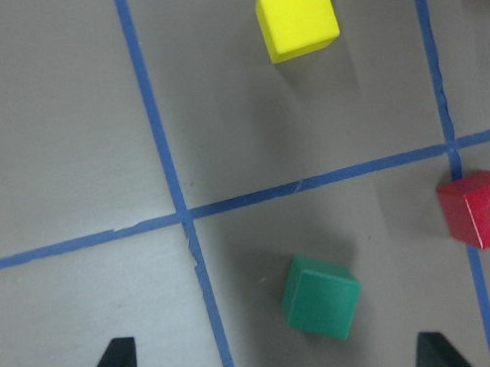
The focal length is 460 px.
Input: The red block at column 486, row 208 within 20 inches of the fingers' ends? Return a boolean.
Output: True
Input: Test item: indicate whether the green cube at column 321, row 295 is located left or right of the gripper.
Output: right
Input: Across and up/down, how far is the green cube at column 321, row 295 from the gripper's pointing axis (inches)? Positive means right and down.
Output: (2.1, 2.1)
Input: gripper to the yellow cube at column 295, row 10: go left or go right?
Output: right
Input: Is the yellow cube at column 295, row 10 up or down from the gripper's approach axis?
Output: up
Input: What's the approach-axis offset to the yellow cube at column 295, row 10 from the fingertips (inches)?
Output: 7.8
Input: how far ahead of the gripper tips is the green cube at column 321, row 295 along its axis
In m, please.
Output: 0.198
